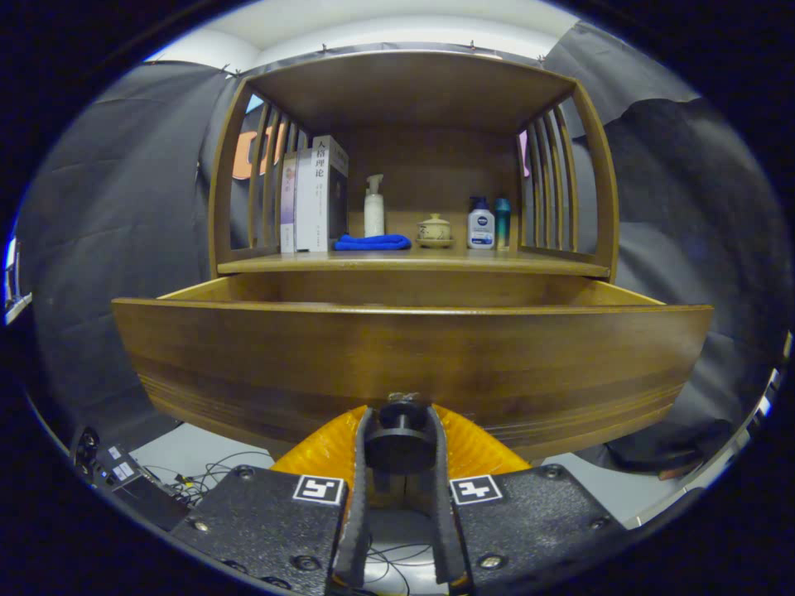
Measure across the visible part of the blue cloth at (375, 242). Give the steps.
Actual size ≈ 14.4 cm
Opposite edges: (336, 242), (410, 242)
Size in pixels = 410 − 336 = 74 px
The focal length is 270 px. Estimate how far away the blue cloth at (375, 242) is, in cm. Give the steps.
Depth = focal length × actual size ÷ size in pixels = 270 × 14.4 ÷ 74 = 52.5 cm
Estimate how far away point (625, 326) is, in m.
0.133
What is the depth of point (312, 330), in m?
0.137
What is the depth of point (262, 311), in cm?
13.4
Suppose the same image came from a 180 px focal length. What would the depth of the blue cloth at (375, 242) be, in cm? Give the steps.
Depth = focal length × actual size ÷ size in pixels = 180 × 14.4 ÷ 74 = 35.0 cm
